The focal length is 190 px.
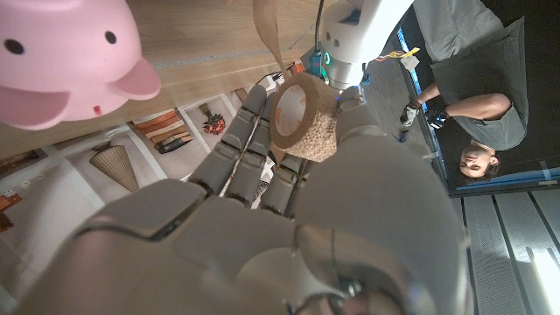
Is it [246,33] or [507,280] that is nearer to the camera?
[246,33]

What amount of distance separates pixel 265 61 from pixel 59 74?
640 mm

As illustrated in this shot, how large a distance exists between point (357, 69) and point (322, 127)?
6.49 inches

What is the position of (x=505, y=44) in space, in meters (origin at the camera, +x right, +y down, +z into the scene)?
(1.218, -0.608, 1.070)

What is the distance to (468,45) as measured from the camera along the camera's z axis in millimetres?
1133

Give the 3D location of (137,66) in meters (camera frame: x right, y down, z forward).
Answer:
(-0.127, -0.079, 0.171)

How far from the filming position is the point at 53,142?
43.6 centimetres

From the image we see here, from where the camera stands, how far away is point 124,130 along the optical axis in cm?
54.2

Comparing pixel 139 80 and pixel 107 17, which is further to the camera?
pixel 139 80

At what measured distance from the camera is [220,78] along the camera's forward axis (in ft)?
2.03

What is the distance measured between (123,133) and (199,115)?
0.23 metres

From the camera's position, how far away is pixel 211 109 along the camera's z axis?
2.433ft

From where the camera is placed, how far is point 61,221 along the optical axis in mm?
435

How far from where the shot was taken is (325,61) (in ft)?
0.77

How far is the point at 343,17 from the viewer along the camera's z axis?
0.19 meters

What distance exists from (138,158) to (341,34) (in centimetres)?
59.5

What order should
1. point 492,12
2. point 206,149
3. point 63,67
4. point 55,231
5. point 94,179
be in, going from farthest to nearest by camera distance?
point 492,12 > point 206,149 > point 94,179 > point 55,231 > point 63,67
